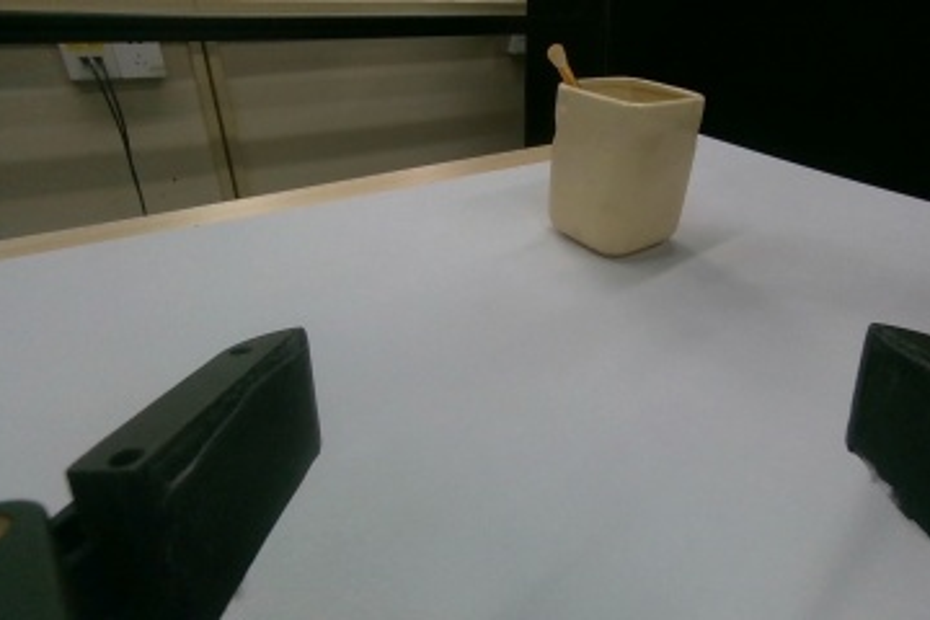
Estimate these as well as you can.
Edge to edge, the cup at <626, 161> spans 10.0 cm.
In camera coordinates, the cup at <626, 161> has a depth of 36.8 cm.
